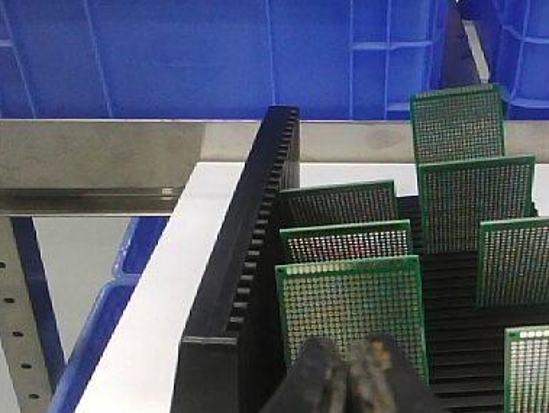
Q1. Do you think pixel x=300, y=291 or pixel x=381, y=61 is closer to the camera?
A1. Pixel x=300, y=291.

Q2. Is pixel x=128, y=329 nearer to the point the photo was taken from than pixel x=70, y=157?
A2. Yes.

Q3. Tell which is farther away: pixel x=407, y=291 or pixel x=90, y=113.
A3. Pixel x=90, y=113.

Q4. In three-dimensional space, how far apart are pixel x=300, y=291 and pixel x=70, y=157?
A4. 395 mm.

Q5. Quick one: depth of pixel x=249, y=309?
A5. 276 mm.

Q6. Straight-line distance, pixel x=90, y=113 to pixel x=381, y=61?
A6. 250 mm.

